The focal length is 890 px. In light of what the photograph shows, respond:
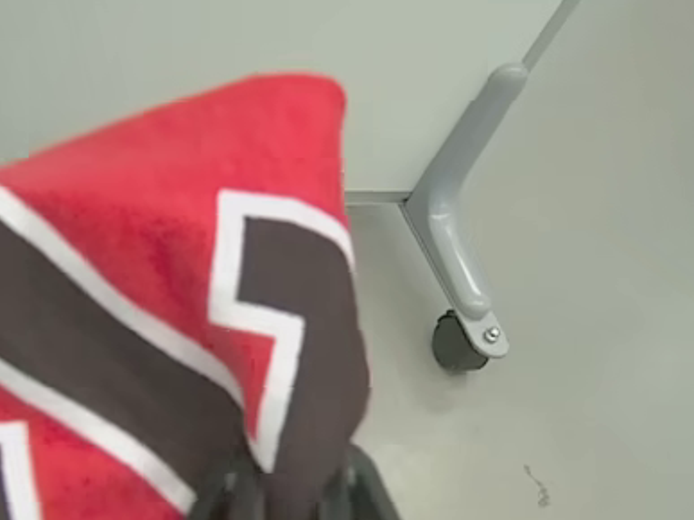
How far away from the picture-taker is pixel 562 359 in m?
0.98

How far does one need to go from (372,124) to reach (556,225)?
39.3 cm

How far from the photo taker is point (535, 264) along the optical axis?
106.8cm

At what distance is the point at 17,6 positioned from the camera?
1.937ft

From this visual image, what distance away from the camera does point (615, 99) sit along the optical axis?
140.5 cm

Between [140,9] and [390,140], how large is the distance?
0.991 ft

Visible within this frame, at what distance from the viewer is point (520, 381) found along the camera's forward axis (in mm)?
928

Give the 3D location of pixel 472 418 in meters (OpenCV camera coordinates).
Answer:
(0.121, 0.154, 0.864)

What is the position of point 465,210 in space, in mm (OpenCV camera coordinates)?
(136, -56, 1078)

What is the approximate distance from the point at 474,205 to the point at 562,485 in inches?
14.84

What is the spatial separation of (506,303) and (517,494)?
0.25 metres

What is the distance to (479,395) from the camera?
889mm

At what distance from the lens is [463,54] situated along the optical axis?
0.81 m

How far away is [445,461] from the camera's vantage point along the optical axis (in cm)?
81.4

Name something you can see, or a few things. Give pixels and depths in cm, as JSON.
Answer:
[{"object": "caster", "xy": [463, 345], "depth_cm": 88.7}]
